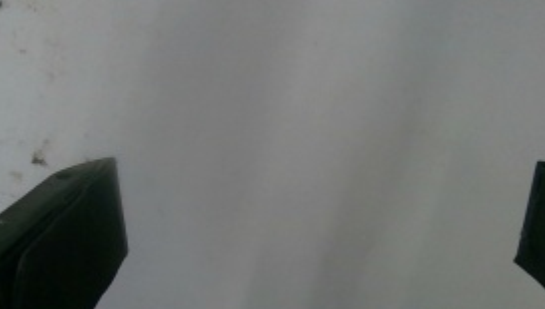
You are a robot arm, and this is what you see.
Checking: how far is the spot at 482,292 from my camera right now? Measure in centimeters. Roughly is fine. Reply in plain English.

Relative to the camera, the spot at 482,292 sits at a depth of 19 cm.

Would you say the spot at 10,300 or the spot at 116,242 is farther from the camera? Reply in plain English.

As for the spot at 10,300 and the spot at 116,242, the farther away is the spot at 116,242.

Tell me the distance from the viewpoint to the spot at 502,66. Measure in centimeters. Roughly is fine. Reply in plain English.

The depth of the spot at 502,66 is 18 cm.

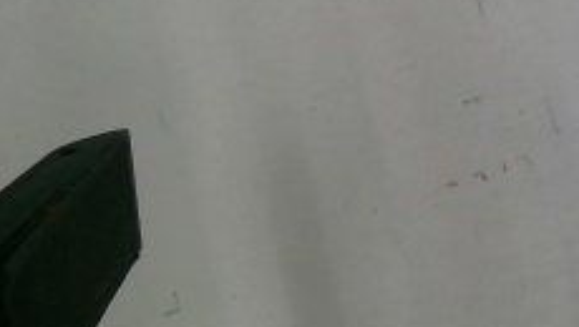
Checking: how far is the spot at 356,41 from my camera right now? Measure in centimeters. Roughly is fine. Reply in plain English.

Relative to the camera, the spot at 356,41 sits at a depth of 20 cm.

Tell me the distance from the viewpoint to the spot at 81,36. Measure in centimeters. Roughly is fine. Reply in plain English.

The depth of the spot at 81,36 is 20 cm.

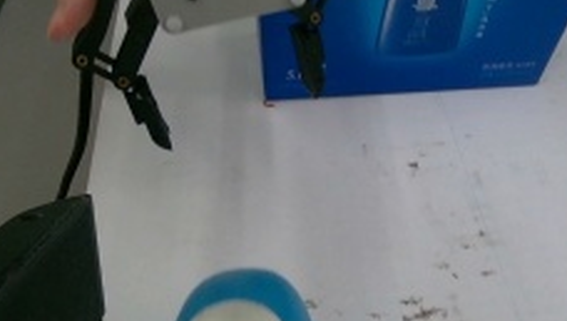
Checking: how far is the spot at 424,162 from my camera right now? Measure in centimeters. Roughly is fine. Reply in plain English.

Relative to the camera, the spot at 424,162 sits at a depth of 43 cm.

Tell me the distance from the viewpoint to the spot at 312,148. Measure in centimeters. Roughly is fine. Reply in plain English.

The depth of the spot at 312,148 is 44 cm.

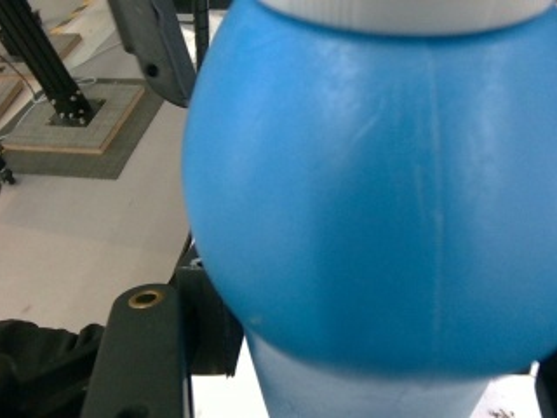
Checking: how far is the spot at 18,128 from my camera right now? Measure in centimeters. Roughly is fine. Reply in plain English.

Relative to the camera, the spot at 18,128 sits at a depth of 156 cm.

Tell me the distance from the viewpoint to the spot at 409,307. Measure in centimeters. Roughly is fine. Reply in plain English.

The depth of the spot at 409,307 is 5 cm.

